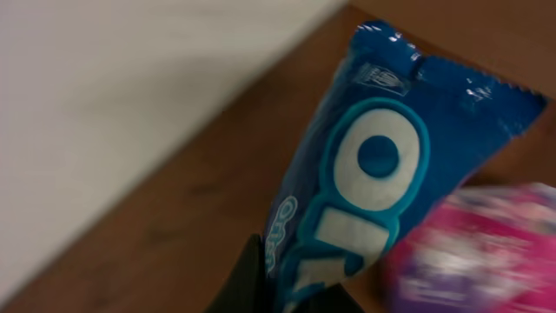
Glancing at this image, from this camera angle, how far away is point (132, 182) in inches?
15.13

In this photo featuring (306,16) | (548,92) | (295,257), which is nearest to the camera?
(295,257)

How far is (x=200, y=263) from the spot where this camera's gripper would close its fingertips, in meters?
0.261

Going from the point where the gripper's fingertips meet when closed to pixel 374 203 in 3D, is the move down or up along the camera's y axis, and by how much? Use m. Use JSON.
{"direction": "up", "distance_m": 0.025}

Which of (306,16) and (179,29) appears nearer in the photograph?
(179,29)

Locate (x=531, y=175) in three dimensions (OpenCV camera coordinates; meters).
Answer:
(0.281, 0.022, 0.307)

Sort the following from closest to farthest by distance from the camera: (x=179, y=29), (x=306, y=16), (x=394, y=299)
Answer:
(x=394, y=299) → (x=179, y=29) → (x=306, y=16)

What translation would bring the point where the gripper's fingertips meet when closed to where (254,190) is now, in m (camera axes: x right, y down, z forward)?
(-0.025, 0.009, 0.256)

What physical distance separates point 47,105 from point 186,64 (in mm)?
149

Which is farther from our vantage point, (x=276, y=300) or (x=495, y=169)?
(x=495, y=169)

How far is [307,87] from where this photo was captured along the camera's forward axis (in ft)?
1.326

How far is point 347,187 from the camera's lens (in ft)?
0.197

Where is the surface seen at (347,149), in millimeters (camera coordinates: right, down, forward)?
(16, -1, 62)

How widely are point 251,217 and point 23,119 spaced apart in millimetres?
241

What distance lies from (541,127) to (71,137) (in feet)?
1.724

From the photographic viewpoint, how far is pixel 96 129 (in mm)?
307

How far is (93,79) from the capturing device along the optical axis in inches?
10.79

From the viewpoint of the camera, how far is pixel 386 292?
28.0cm

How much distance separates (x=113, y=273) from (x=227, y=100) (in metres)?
0.268

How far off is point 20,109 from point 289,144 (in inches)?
10.76

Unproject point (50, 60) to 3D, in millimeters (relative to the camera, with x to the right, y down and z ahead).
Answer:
(-192, -81, 239)

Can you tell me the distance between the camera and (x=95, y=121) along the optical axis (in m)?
0.300

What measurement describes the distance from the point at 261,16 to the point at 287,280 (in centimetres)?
39.5

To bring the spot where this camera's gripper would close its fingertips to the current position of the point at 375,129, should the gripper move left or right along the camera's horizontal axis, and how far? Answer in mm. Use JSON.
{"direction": "right", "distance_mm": 22}

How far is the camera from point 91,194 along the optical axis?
353 millimetres

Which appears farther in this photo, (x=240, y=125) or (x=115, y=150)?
(x=240, y=125)

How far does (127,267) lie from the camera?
0.336m
